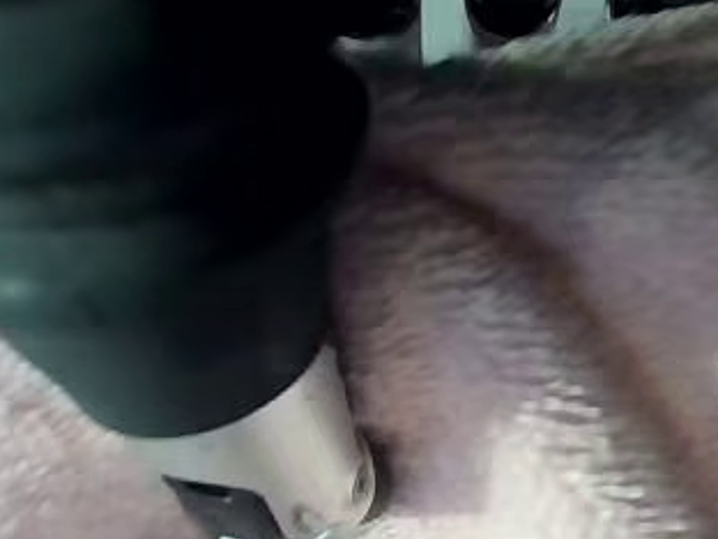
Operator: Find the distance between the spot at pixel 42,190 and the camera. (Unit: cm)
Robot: 4.4cm
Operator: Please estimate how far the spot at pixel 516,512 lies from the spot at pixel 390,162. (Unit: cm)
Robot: 4.5cm
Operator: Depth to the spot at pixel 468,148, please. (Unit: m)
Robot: 0.084m
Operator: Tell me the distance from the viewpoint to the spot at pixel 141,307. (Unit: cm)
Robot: 5.2cm
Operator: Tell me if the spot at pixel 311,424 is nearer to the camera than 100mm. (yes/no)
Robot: Yes
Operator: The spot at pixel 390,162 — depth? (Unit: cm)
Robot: 8.4cm
